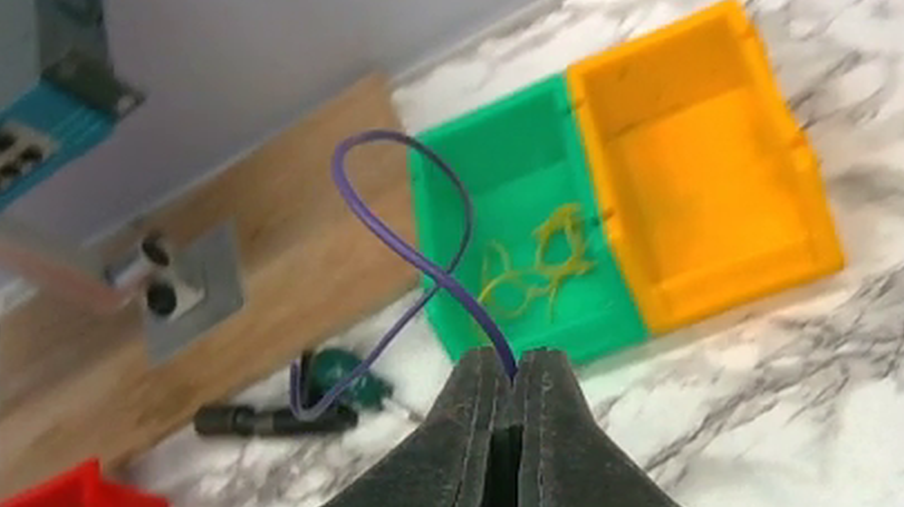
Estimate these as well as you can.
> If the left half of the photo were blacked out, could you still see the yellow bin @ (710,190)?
Yes
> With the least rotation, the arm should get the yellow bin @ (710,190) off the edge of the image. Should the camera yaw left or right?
Left
